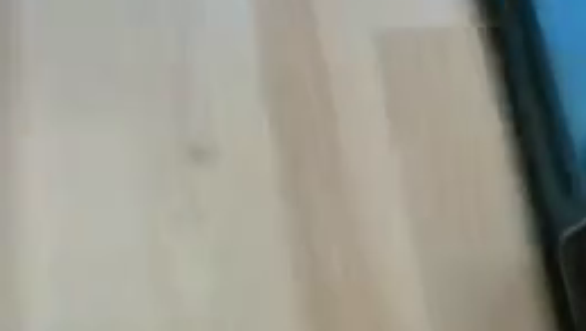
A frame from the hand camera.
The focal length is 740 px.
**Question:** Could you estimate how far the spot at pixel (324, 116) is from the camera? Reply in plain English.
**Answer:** The distance from the camera to the spot at pixel (324, 116) is 309 mm.

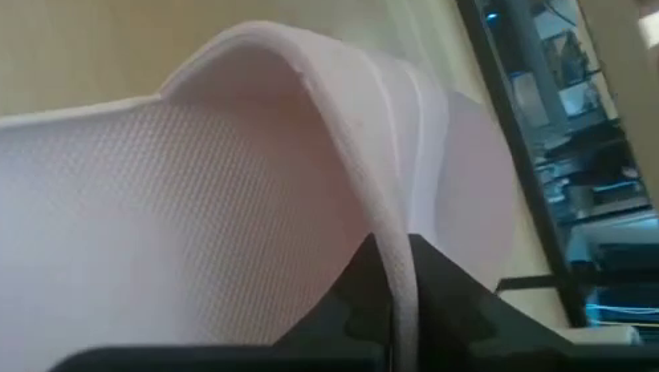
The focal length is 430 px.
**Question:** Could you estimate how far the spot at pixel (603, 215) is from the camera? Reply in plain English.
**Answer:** The distance from the camera to the spot at pixel (603, 215) is 3267 mm.

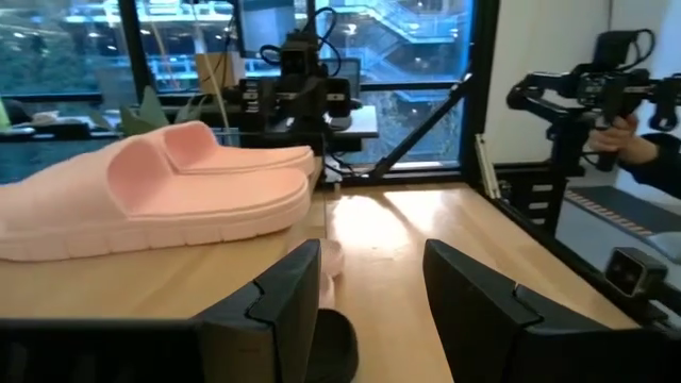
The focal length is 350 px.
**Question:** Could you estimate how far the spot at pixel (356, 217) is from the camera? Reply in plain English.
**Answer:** The distance from the camera to the spot at pixel (356, 217) is 619 mm.

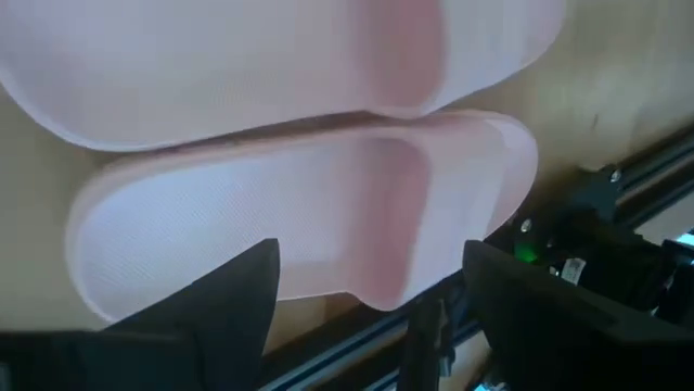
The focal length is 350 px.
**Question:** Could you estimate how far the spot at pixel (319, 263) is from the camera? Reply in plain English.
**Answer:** The distance from the camera to the spot at pixel (319, 263) is 209 mm.

